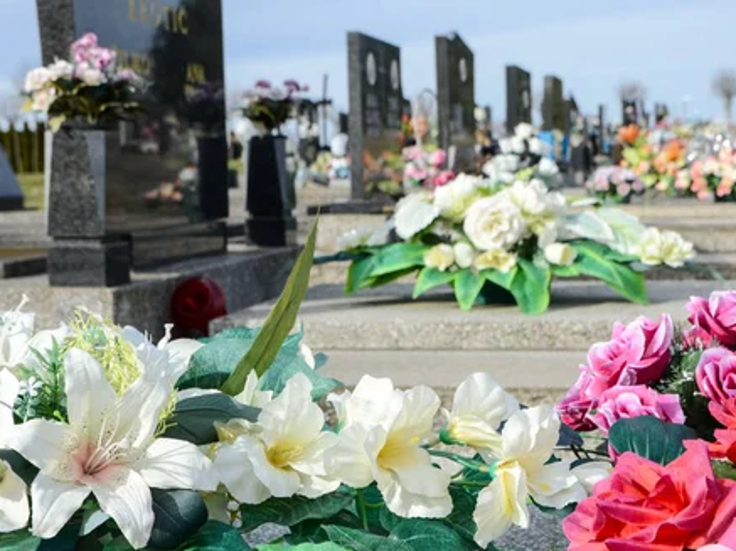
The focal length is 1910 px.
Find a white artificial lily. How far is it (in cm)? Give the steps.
Pixel: (106, 452)
Edge pixels: (12, 447), (194, 445)
Span in the image = √((194 - 12)² + (447 - 445)²) = 182 px
Real span ≈ 13.4 cm
Depth = focal length × real span / span in the image = 1910 × 13.4 / 182 = 140.6 cm
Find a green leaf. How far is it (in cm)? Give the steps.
Pixel: (277, 320)
Edge pixels: (233, 395), (317, 223)
Span in the image = √((317 - 233)² + (395 - 223)²) = 191 px
Real span ≈ 14.8 cm
Depth = focal length × real span / span in the image = 1910 × 14.8 / 191 = 148.0 cm
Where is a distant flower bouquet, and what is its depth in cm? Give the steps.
Pixel: (507, 243)
Edge pixels: (342, 243), (689, 246)
Span in the image = √((689 - 342)² + (246 - 243)²) = 347 px
Real span ≈ 58.5 cm
Depth = focal length × real span / span in the image = 1910 × 58.5 / 347 = 322.0 cm
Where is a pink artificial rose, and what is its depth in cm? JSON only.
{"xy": [650, 513], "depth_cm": 131.9}
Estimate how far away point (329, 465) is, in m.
1.436
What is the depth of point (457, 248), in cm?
320.0
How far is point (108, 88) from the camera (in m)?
3.584
